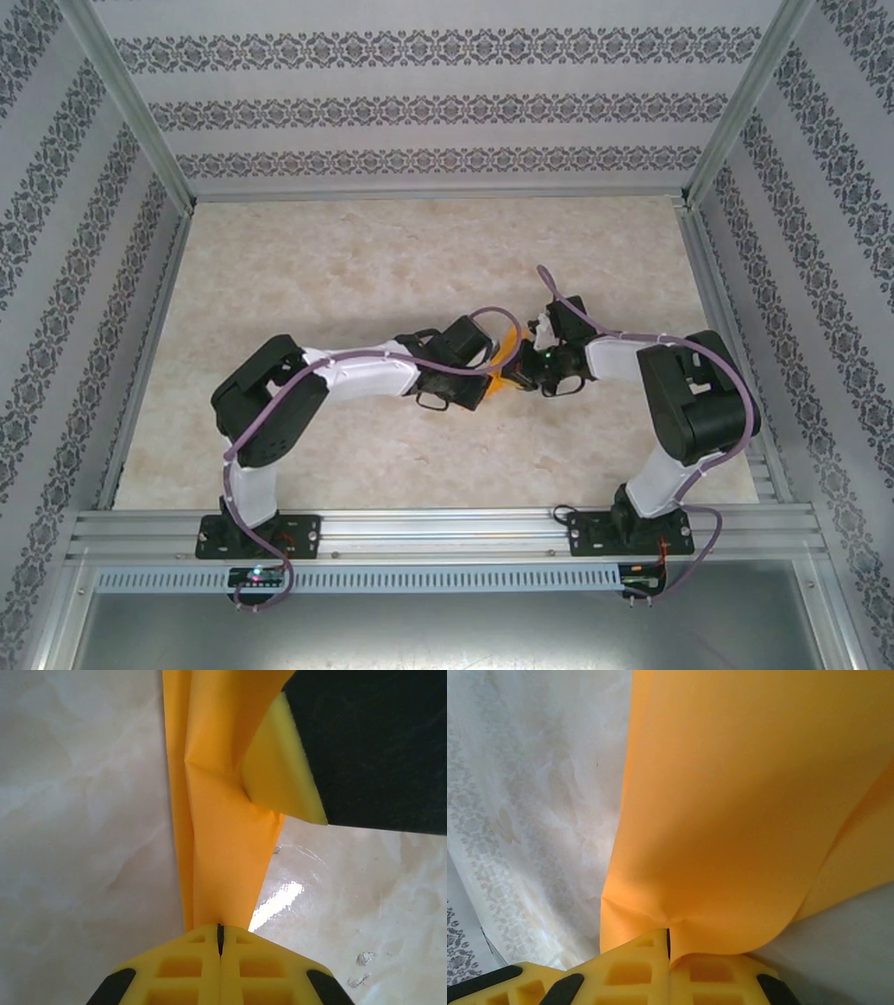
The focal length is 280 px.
which nearer the spot at column 573, row 922 or the spot at column 512, row 851	the spot at column 573, row 922
the paper seen at column 747, row 809 depth from viewpoint	59 mm
the spot at column 806, row 738 depth (from camera)	47 mm
point-to-point distance the spot at column 471, row 781–the paper seen at column 747, row 809	255 mm
estimated depth of the spot at column 676, row 747	65 mm
the spot at column 813, row 968 distance from lens	62 mm
depth reading for the spot at column 769, row 887	62 mm
depth of the spot at column 471, row 781	229 mm
